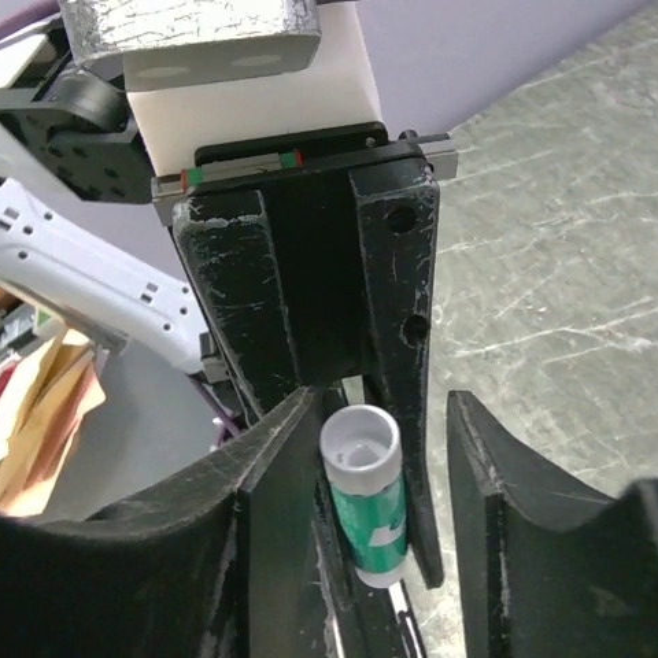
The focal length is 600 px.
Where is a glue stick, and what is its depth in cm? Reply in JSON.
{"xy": [361, 448], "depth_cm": 14.7}
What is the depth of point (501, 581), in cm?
7.0
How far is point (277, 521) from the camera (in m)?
0.097
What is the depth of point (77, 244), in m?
0.440
